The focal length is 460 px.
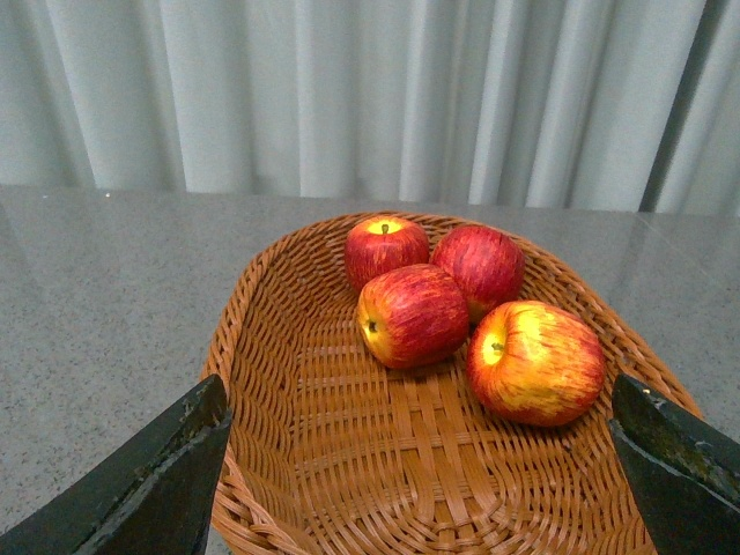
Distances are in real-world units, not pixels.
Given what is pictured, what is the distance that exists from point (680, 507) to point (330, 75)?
58.5 centimetres

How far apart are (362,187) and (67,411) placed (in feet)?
1.57

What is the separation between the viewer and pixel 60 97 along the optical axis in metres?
0.62

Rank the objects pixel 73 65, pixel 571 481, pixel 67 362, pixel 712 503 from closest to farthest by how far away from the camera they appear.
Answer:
pixel 712 503 → pixel 571 481 → pixel 67 362 → pixel 73 65

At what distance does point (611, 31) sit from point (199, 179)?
56.5 centimetres

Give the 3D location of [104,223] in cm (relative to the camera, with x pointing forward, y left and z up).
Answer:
(54.7, 31.6, 7.2)

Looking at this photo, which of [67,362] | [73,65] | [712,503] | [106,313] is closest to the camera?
[712,503]

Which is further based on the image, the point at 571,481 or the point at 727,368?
the point at 727,368

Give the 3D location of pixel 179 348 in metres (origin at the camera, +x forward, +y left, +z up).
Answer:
(0.345, 0.143, -0.048)

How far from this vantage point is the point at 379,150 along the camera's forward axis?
0.64 metres

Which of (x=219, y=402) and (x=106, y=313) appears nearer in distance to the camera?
(x=219, y=402)

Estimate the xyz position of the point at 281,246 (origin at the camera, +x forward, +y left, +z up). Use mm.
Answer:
(360, 69, 29)

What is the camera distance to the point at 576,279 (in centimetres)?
32.4

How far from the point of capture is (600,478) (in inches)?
9.06

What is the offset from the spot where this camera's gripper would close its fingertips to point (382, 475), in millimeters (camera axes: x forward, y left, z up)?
(137, 4, -81)

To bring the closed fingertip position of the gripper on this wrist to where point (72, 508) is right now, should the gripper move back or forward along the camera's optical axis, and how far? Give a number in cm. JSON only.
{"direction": "back", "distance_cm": 4.1}

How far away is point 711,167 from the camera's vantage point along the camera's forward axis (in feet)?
2.05

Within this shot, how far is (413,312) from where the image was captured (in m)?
0.28

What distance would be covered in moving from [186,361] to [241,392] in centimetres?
12.0

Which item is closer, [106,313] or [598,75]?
[106,313]

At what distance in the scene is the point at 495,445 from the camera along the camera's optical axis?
10.15 inches

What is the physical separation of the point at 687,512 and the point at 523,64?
60.5 centimetres

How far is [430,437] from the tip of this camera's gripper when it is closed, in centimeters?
17.6

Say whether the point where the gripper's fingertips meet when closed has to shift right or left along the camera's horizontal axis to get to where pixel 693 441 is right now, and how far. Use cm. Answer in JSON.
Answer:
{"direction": "right", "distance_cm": 4.5}

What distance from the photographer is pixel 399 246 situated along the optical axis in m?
0.34

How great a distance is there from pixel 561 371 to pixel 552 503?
65 mm

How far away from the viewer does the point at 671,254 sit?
52.3 centimetres
